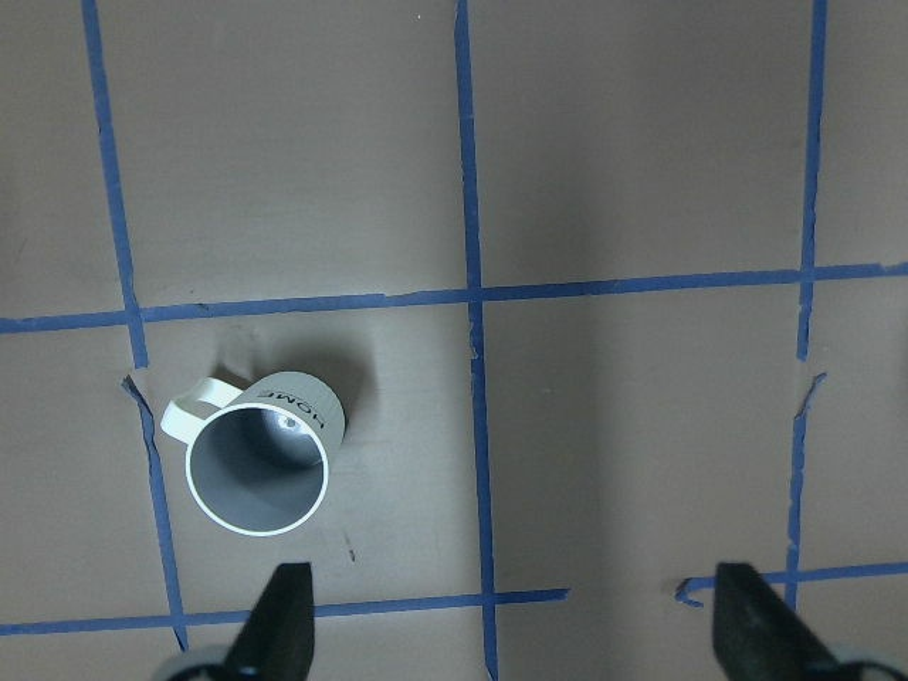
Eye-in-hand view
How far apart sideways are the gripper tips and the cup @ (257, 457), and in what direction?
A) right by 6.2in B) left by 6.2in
B
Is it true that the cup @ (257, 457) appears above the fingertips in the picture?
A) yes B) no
A
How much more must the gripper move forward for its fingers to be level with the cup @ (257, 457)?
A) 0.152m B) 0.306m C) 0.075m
B
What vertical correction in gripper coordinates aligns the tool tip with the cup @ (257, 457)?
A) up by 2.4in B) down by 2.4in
B
